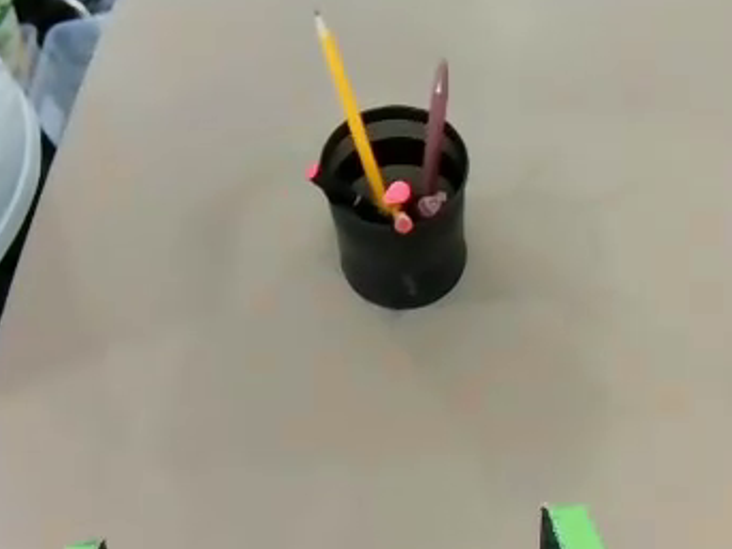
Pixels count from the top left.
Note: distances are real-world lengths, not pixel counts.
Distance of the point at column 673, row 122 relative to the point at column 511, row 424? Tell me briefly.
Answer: Estimated: 263 mm.
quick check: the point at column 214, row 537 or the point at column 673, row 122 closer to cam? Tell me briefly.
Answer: The point at column 214, row 537 is closest.
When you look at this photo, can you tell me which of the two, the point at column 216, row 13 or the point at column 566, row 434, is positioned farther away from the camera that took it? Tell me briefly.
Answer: The point at column 216, row 13, by depth.
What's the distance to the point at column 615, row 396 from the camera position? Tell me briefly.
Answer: 450 mm or so.
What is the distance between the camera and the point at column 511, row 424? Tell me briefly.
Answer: Around 450 mm.
